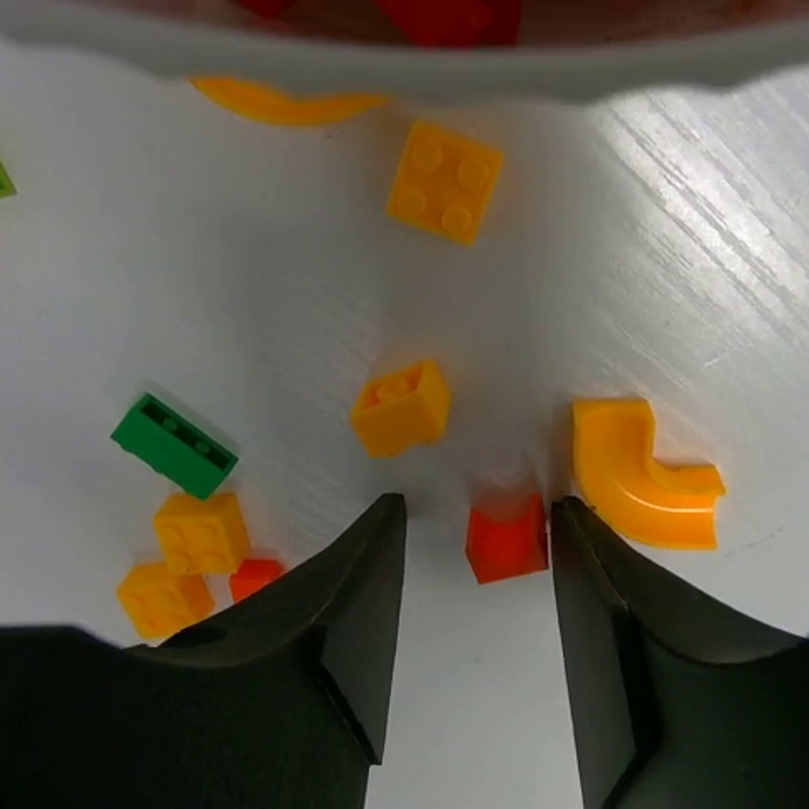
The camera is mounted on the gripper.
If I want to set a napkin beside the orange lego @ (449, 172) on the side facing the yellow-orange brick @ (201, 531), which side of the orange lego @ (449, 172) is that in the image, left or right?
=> left
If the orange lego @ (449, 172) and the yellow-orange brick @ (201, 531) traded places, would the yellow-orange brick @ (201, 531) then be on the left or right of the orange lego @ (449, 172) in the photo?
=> right
